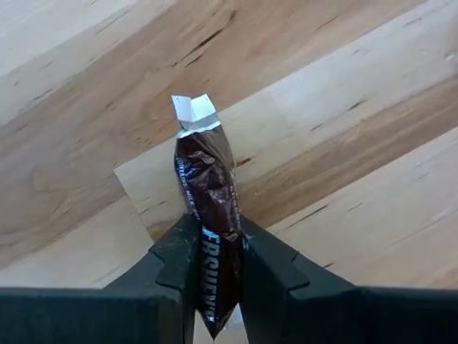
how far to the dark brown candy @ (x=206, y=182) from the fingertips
31 mm
